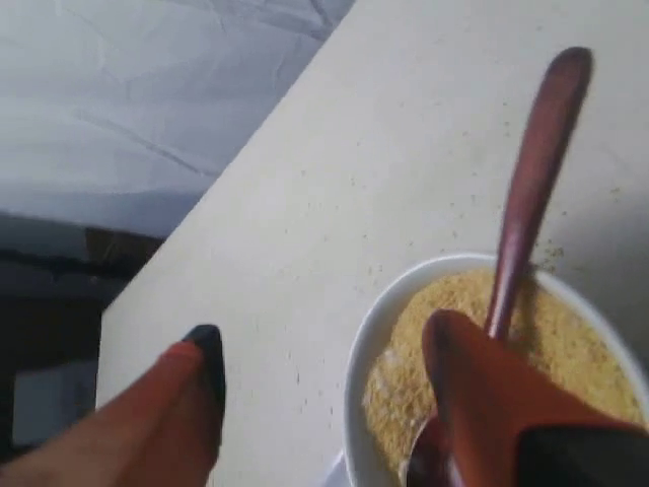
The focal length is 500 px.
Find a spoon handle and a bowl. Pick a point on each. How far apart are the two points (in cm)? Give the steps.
Spoon handle: at (532, 172), depth: about 15.1 cm
Bowl: at (367, 345), depth: about 21.2 cm
Difference in the image plane: about 8.0 cm
Depth difference = 21.2 - 15.1 = 6.1 cm
Total distance = sqrt(difference in the image plane^2 + depth difference^2) = sqrt(8.0^2 + 6.1^2) = 10.1 cm
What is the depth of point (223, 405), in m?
0.116
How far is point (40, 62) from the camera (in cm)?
51.5
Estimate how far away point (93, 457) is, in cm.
6.7
